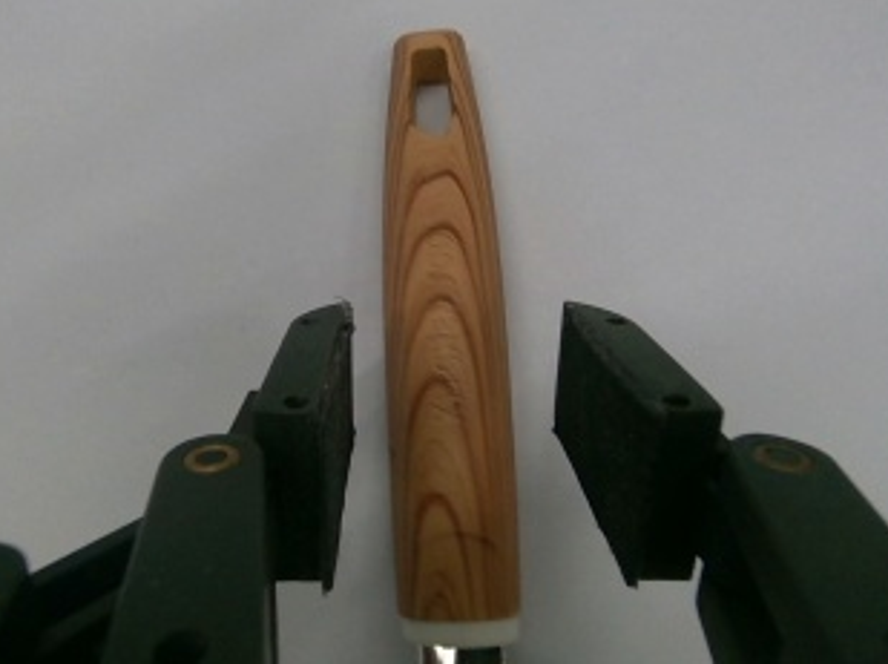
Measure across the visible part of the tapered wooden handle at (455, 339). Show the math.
Actual size ≈ 2.2 cm
Endpoints: (387, 343), (507, 337)
Apparent size = √((507 - 387)² + (343 - 337)²) = 120 px
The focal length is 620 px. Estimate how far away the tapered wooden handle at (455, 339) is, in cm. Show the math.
Distance from the camera = focal length × actual size / apparent size = 620 × 2.2 / 120 = 11.4 cm
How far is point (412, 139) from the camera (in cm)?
12.2
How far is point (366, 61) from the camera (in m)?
0.142
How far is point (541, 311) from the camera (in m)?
0.127
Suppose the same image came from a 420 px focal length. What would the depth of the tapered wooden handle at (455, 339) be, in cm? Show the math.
Distance from the camera = focal length × actual size / apparent size = 420 × 2.2 / 120 = 7.7 cm
